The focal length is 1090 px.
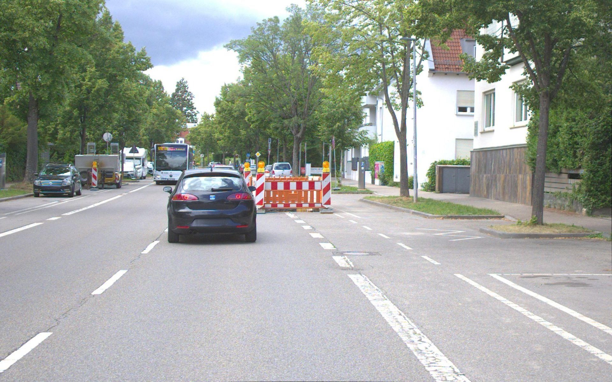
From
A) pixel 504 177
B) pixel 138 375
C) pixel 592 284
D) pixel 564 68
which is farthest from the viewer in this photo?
pixel 504 177

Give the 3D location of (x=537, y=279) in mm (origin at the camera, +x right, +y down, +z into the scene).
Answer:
(3226, 1260, 15079)

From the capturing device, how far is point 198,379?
7842mm

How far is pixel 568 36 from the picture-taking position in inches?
1007

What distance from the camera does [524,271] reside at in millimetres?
16149

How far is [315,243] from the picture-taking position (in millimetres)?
21505

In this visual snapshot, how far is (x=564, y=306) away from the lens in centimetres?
1219

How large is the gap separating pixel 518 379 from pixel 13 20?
1121 inches

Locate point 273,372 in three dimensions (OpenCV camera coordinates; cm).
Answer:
(-22, 136, 807)

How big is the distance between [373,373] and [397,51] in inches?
1399

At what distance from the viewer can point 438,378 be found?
7.98m

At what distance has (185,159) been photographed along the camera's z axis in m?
79.7

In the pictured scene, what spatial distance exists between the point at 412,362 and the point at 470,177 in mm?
46001

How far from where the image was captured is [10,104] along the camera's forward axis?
66939mm

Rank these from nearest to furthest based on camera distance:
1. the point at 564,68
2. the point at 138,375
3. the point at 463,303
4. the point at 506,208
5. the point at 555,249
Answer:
the point at 138,375 → the point at 463,303 → the point at 555,249 → the point at 564,68 → the point at 506,208

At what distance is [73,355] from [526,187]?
1222 inches

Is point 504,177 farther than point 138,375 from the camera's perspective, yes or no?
Yes

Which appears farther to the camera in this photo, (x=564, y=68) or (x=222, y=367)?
(x=564, y=68)

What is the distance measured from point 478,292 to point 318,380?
5949 mm

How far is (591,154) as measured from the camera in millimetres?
31403

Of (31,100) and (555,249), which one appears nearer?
(555,249)

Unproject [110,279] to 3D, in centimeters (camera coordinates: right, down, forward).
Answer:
(-260, 123, 1471)

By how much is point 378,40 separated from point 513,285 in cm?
2714
